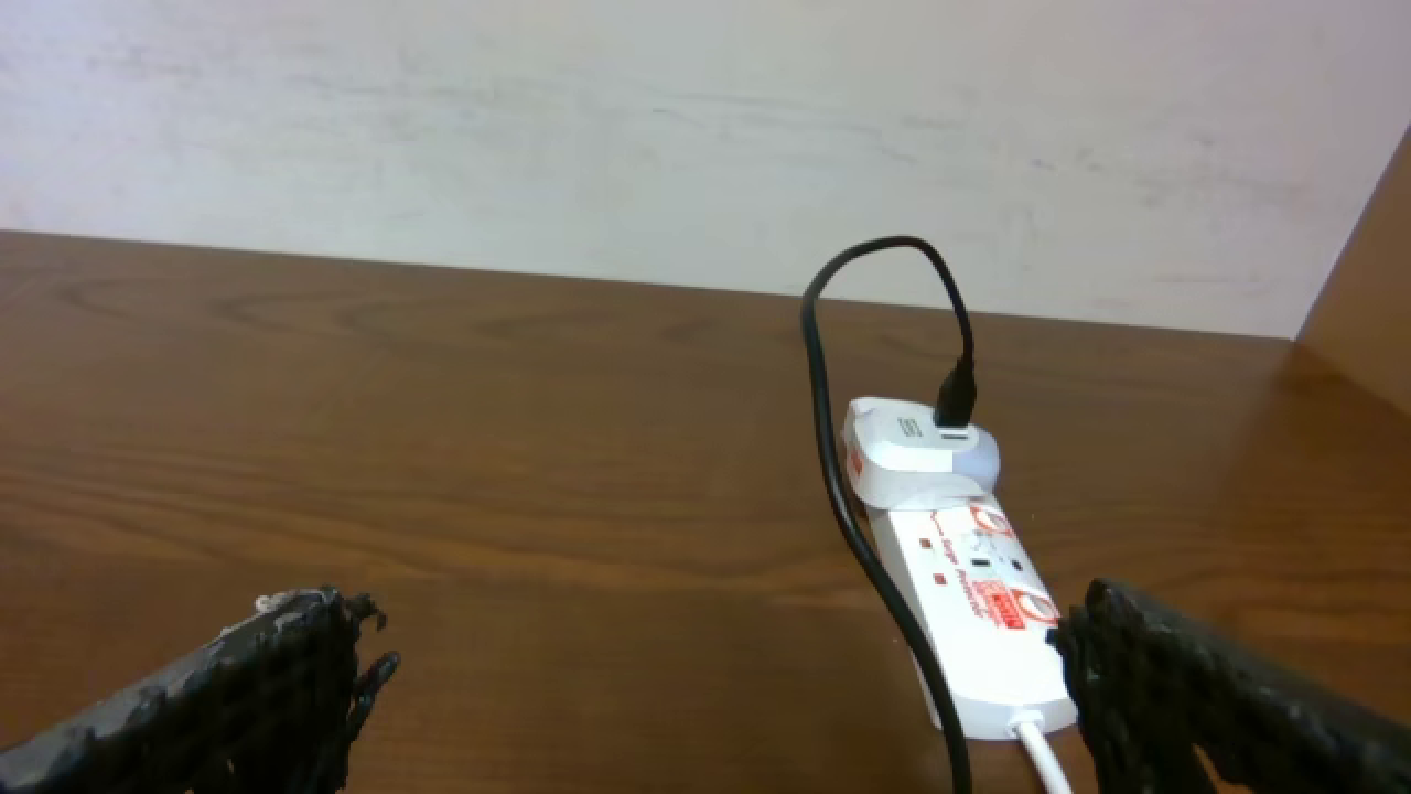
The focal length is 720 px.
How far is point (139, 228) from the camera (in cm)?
59.5
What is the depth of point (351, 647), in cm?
9.5
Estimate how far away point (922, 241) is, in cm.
60.3
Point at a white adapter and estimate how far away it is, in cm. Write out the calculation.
Location: (922, 466)
Edges: (899, 402), (1023, 730)
Size in the image = sqrt((1023 - 899)^2 + (730 - 402)^2) = 351 px
Physical size: about 15.6 cm
Distance from the camera = focal length * physical size / size in the image = 720 * 15.6 / 351 = 32.0 cm
